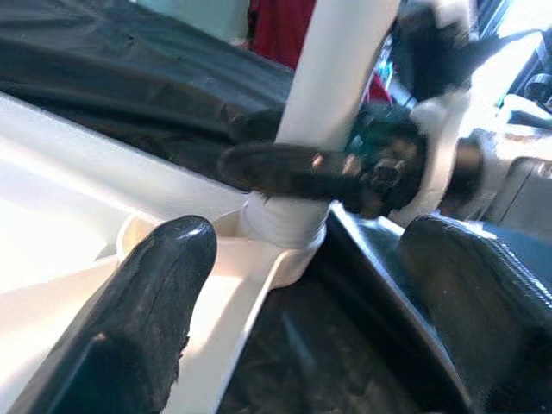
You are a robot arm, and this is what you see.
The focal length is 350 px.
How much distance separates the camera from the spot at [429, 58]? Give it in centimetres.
I'd estimate 17.4 cm.
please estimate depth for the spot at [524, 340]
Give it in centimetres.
It's roughly 5.9 cm from the lens.
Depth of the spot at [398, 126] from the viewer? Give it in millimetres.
Depth: 176 mm.
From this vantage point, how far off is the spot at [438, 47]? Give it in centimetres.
Around 17.0 cm.
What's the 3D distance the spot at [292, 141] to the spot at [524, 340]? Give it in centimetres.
Close to 14.7 cm.
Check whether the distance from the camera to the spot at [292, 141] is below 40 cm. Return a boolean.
true
